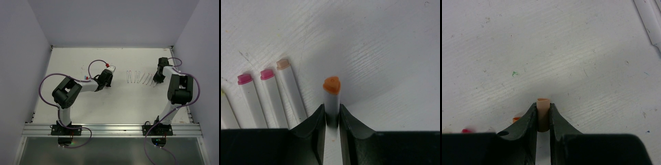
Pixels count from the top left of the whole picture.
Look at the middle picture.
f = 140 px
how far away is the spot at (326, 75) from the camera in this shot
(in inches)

about 5.5 inches

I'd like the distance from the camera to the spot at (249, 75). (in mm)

about 135 millimeters

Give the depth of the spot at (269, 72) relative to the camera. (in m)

about 0.131 meters

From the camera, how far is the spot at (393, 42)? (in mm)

about 127 millimeters

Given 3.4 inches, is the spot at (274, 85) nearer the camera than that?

no

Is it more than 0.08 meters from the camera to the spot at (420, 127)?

yes

